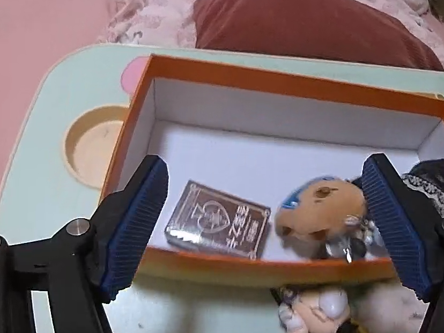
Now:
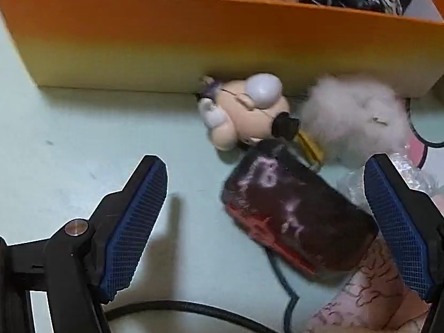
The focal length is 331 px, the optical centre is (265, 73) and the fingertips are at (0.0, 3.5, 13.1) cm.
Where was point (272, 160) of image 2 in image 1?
out of view
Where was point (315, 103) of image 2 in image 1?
[371, 308]
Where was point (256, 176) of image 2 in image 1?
out of view
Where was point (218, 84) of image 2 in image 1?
[296, 296]
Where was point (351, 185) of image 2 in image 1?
out of view
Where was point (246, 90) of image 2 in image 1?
[321, 306]
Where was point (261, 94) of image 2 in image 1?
[332, 310]
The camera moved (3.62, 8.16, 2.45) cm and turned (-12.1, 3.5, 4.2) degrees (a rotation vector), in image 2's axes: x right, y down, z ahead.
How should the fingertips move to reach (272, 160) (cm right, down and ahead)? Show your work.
Match in image 1: out of view, so can't triangulate
Depth by eye ≈ 11.8 cm
Right of the camera = (x − centre x) × depth ÷ focal length = (272 − 265) × 11.8 ÷ 331 = 0.2 cm
Down from the camera = (y − centre y) × depth ÷ focal length = (160 − 73) × 11.8 ÷ 331 = 3.1 cm
From the fingertips = (right, down, depth) − fingertips = (0.2, 3.1, 11.8) − (0.0, 3.5, 13.1) = (0.2, -0.4, -1.3) cm
Between the fingers? yes
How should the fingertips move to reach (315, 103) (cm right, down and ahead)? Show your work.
Match in image 1: (371, 308)
Lens distortion: too large to triangulate
Depth by eye ≈ 15.1 cm
Right of the camera = (x − centre x) × depth ÷ focal length = (315 − 265) × 15.1 ÷ 331 = 2.3 cm
Down from the camera = (y − centre y) × depth ÷ focal length = (103 − 73) × 15.1 ÷ 331 = 1.4 cm
From the fingertips = (right, down, depth) − fingertips = (2.3, 1.4, 15.1) − (0.0, 3.5, 13.1) = (2.3, -2.1, 2.0) cm
Between the fingers? no
